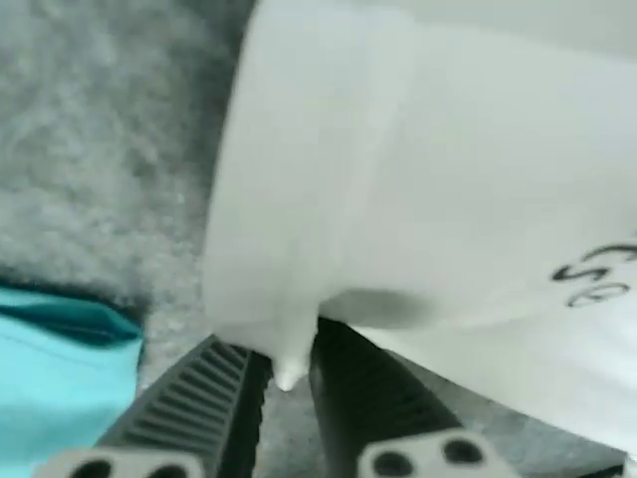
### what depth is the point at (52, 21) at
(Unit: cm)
6.1 cm

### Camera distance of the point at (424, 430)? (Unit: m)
0.084 m

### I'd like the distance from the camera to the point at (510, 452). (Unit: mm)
202 mm

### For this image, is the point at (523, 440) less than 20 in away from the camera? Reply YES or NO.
YES

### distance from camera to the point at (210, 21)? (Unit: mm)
62 mm

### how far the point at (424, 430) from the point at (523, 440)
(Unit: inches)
5.3 in

